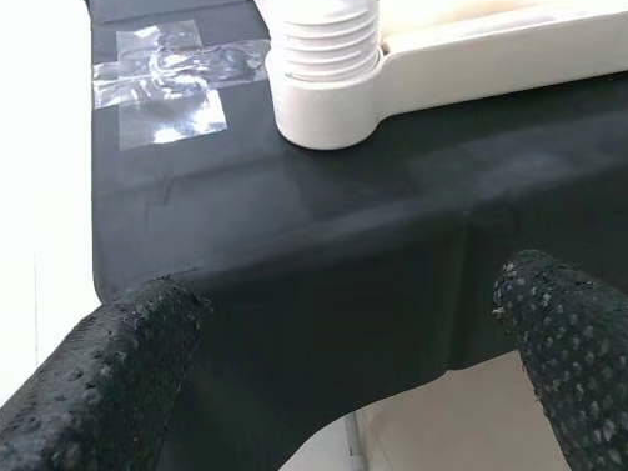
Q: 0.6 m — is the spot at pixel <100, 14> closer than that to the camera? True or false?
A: true
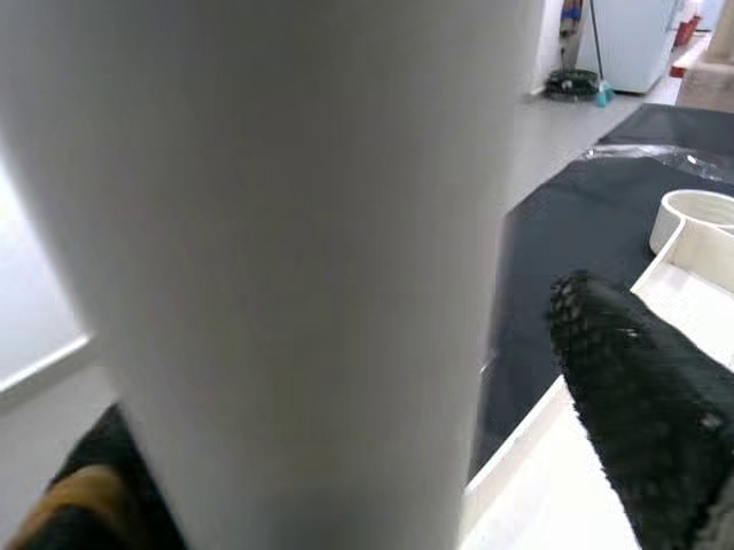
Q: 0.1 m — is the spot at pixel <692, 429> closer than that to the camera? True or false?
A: true
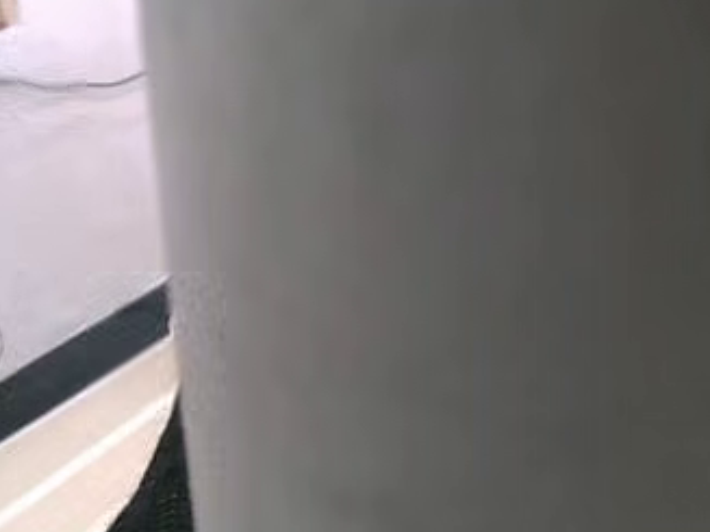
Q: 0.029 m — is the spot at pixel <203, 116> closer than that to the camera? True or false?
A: false
